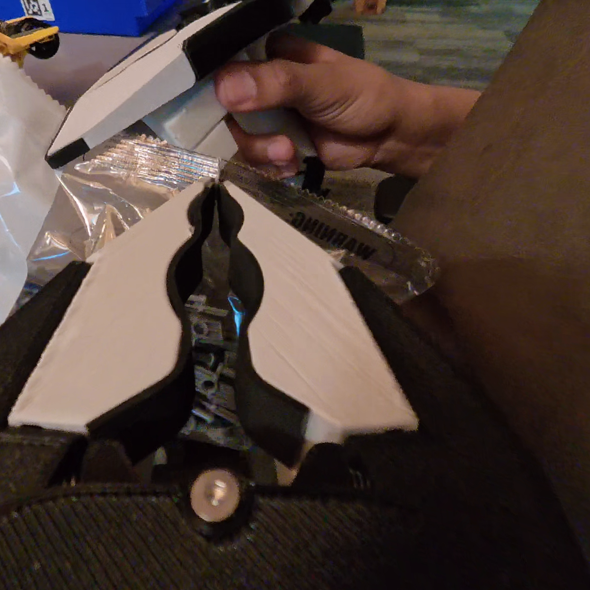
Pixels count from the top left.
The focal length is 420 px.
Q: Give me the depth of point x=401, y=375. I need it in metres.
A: 0.079 metres
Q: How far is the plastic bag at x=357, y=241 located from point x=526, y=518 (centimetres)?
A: 9.2 centimetres
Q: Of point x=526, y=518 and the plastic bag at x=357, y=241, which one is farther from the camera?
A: the plastic bag at x=357, y=241
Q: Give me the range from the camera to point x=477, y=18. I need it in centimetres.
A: 258.5 centimetres
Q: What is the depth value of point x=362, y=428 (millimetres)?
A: 71 millimetres
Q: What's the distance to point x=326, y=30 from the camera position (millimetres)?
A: 2284 millimetres
